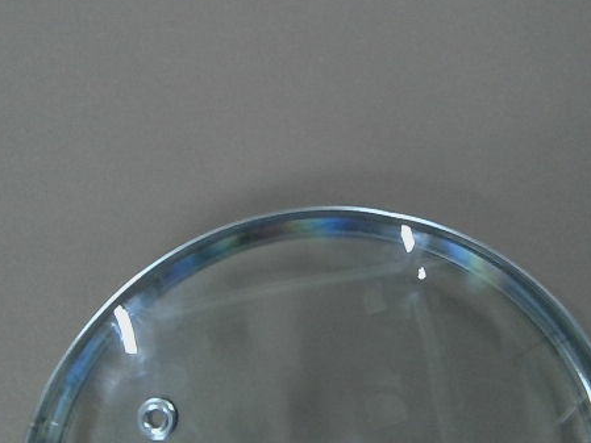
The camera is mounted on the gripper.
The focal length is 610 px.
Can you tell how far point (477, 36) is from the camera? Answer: 19.2 cm
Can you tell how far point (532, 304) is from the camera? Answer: 18.3 cm
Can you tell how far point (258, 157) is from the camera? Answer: 19.0 cm
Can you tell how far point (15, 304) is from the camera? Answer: 18.7 cm
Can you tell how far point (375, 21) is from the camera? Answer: 19.2 cm
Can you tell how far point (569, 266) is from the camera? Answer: 18.9 cm
